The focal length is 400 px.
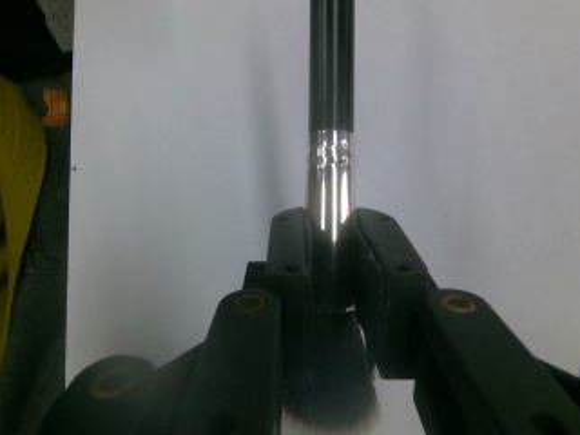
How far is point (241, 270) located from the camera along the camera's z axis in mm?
183

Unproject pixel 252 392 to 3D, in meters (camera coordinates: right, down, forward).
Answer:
(-0.005, 0.022, 0.050)

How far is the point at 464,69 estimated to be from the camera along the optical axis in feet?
0.661

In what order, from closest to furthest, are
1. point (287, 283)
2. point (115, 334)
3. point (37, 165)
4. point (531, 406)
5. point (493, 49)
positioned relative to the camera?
point (531, 406), point (287, 283), point (115, 334), point (493, 49), point (37, 165)

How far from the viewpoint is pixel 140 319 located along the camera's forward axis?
0.179 m

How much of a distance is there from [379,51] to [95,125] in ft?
0.503

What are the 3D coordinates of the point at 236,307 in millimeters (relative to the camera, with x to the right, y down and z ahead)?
(-9, 15, 67)

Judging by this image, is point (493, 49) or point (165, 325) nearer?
point (165, 325)

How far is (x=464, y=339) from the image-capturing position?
5.7cm

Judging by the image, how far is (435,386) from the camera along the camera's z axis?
0.208ft

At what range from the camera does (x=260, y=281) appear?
0.076 meters

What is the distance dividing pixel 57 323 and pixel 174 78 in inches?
6.98

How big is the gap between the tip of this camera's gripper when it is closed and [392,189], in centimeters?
8.8

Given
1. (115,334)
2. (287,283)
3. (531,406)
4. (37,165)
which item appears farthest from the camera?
(37,165)

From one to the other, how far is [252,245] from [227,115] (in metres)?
0.069

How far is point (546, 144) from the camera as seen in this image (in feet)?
0.624

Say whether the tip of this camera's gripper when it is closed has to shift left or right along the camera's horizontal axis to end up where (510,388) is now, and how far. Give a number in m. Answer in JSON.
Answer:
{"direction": "right", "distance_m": 0.017}

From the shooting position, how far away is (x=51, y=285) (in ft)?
0.849

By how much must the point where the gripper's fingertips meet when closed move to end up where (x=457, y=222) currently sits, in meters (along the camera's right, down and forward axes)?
(0.068, -0.004, 0.071)

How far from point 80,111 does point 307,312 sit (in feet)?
0.625

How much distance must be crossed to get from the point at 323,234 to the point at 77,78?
0.625ft

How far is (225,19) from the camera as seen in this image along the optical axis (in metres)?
0.216

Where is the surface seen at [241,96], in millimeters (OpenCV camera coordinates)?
(-25, -62, 204)

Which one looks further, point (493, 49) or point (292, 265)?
point (493, 49)

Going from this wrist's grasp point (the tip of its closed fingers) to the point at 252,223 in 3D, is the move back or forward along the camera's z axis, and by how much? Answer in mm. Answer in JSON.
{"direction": "forward", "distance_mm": 75}

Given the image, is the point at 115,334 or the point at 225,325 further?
the point at 115,334
